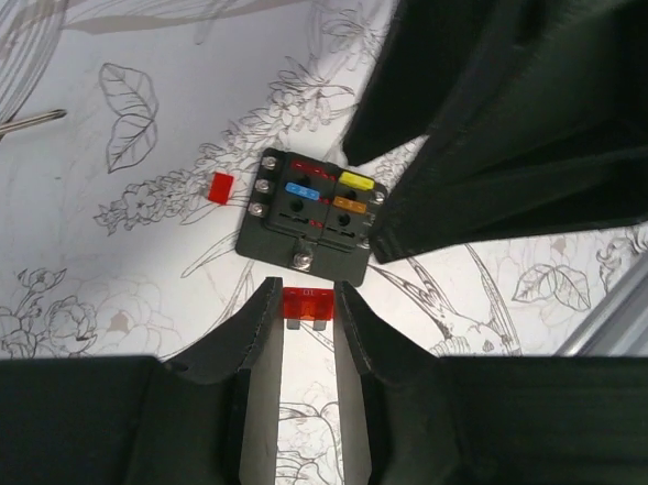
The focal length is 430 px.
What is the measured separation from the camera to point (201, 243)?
0.265 meters

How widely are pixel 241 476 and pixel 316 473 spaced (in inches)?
9.52

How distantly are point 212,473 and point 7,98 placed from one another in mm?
279

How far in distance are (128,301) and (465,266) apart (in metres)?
0.224

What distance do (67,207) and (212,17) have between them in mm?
148

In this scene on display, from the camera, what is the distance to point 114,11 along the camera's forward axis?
256 mm

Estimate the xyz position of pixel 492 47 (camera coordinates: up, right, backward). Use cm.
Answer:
(4.5, 3.9, -9.9)

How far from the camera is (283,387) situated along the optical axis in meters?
0.275

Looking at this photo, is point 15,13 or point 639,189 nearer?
point 639,189

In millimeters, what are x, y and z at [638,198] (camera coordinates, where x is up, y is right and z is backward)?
(12, 85, -117)

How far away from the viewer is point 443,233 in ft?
0.443

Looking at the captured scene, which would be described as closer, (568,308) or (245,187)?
(245,187)

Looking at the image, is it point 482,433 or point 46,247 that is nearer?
point 482,433

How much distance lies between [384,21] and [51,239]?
256 millimetres

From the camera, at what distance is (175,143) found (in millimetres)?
263

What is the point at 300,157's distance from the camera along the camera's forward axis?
26.0 cm

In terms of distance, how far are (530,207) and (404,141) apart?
0.068 metres

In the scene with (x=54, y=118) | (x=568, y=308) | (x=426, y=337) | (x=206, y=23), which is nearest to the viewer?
(x=54, y=118)

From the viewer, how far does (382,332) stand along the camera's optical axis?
95 mm

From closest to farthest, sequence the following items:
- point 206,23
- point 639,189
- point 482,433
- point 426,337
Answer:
point 482,433
point 639,189
point 206,23
point 426,337

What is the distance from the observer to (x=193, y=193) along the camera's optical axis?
26.5 centimetres

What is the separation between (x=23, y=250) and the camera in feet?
0.798

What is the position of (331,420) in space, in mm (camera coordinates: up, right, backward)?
(-116, 5, -282)
